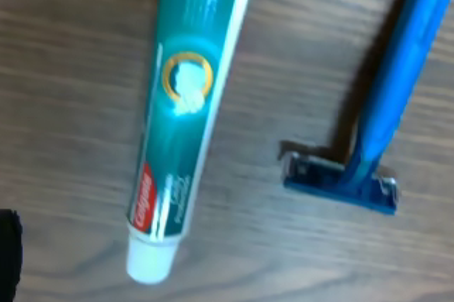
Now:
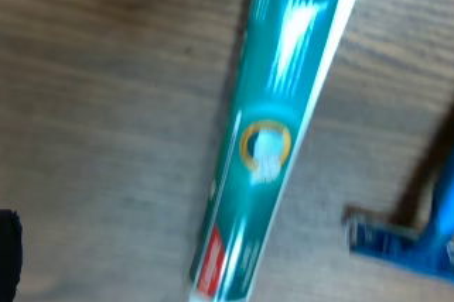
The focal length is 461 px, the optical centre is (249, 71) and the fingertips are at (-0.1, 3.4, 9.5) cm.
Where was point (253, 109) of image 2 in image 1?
[173, 42]
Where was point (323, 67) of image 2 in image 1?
out of view
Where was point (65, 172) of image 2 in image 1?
[6, 117]
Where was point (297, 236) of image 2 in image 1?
[236, 176]
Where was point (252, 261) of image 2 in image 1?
[184, 196]
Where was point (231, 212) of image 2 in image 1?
[159, 146]
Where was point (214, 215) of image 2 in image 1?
[144, 150]
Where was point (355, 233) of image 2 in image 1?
[289, 169]
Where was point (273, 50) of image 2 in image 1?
out of view
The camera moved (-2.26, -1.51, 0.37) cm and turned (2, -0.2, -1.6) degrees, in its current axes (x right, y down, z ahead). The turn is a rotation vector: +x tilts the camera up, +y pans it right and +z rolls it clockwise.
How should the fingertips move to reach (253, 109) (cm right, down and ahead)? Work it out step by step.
Same point in image 1: (173, 42)
Lens distortion: small
Corrected for the turn = (173, 42) rotated by (-2, 0.2, 1.6) degrees = (175, 56)
Shift in x = 175 - 253 = -78 px
Pixels from centre = 175 - 249 = -74 px
Depth = (focal length * move right - pixels from centre * move ahead) / shift = (461 * (-2.26) - (-74) * 0.37) / (-78) = (-1041.86 - (-27.38)) / (-78) = -1014.48 / (-78) = 13.0 cm
Right of the camera = (x - centre x) * depth / focal length = (253 - 249) * 13.0 / 461 = 0.1 cm
Down from the camera = (y - centre y) * depth / focal length = (109 - 71) * 13.0 / 461 = 1.1 cm
From the fingertips = (right, down, depth) - fingertips = (0.1, 1.1, 13.0) - (-0.1, 3.4, 9.5) = (0.2, -2.3, 3.5) cm
Would closing now pinch that exact spot? no
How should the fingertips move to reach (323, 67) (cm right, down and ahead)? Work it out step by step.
Same point in image 1: out of view, so can't triangulate
Estimated depth ≈ 12.9 cm
Right of the camera = (x - centre x) * depth / focal length = (323 - 249) * 12.9 / 461 = 2.1 cm
Down from the camera = (y - centre y) * depth / focal length = (67 - 71) * 12.9 / 461 = -0.1 cm
From the fingertips = (right, down, depth) - fingertips = (2.1, -0.1, 12.9) - (-0.1, 3.4, 9.5) = (2.2, -3.5, 3.4) cm
Would closing now pinch that exact spot? no
